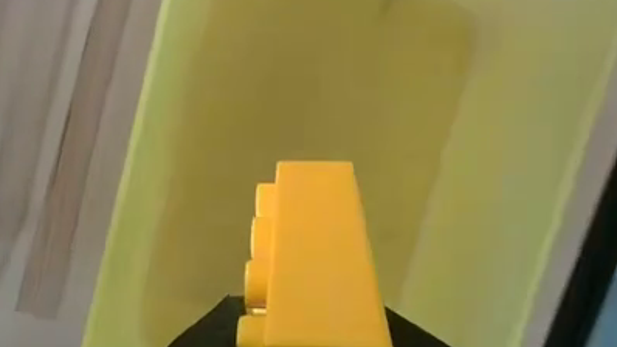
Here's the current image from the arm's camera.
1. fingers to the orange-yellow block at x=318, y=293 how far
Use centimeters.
2.5 cm
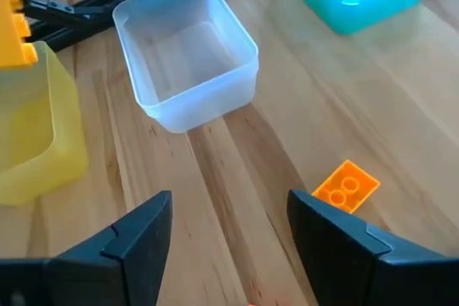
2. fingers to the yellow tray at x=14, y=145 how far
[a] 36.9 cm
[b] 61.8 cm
a
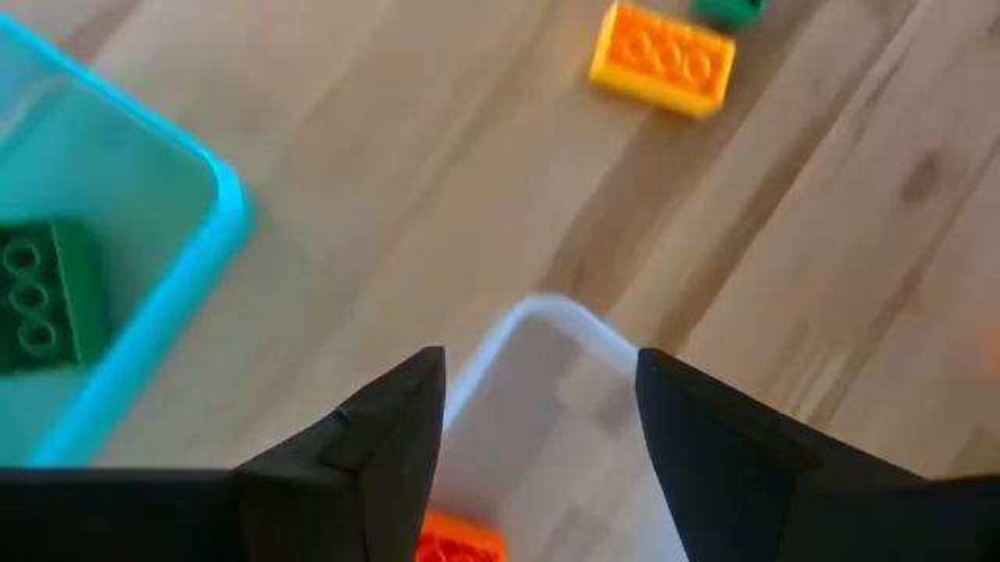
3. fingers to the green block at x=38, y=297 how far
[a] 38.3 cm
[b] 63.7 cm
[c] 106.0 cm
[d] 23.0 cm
d
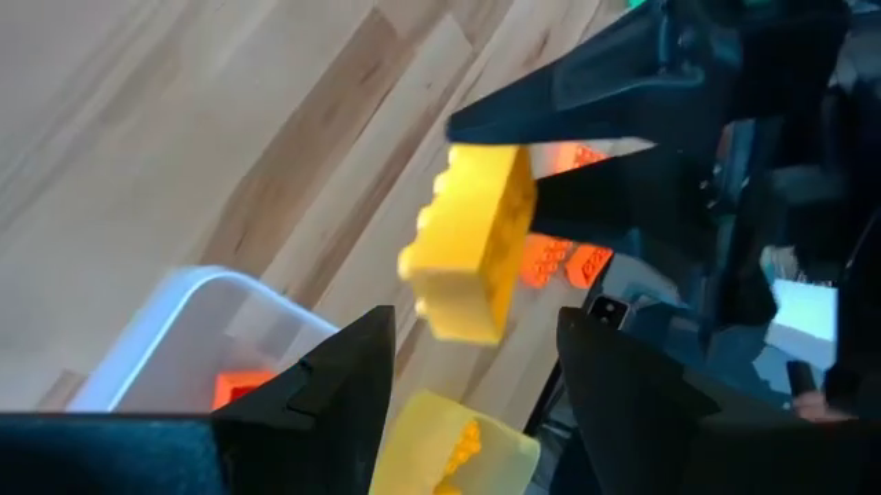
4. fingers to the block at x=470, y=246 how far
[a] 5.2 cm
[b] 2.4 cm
b
